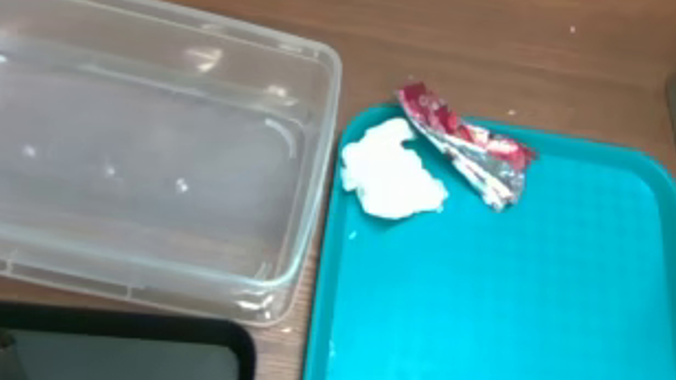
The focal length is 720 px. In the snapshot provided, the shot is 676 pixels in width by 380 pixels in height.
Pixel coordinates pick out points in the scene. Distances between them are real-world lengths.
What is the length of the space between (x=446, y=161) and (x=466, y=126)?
3.5 cm

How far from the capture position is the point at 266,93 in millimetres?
580

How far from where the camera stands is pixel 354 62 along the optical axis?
633 mm

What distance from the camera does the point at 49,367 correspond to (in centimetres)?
49.7

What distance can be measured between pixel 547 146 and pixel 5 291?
439 mm

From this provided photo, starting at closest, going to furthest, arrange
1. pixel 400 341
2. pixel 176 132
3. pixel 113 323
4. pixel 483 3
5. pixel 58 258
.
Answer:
pixel 58 258 < pixel 113 323 < pixel 400 341 < pixel 176 132 < pixel 483 3

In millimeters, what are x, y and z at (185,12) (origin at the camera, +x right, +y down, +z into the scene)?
(-109, -127, 505)

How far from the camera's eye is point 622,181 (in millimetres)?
623

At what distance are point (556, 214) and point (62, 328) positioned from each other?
39.1cm

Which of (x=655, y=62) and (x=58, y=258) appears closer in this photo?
(x=58, y=258)

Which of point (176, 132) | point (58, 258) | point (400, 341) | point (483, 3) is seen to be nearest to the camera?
point (58, 258)

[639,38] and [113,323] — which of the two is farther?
[639,38]

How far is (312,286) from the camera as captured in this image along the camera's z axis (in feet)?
1.794

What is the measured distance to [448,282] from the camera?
0.563 m

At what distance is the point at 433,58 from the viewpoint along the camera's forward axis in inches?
25.54

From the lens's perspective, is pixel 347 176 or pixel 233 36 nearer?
pixel 233 36

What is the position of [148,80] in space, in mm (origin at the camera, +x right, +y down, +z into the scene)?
(-154, -90, 583)

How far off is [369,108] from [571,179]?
0.612 feet

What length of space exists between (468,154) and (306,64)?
0.157 meters

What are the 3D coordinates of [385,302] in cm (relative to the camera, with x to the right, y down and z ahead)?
(3.6, 8.3, 55.0)

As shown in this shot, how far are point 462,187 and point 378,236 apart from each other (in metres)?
0.086

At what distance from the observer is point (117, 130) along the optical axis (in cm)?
57.0

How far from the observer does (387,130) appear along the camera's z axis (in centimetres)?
57.4
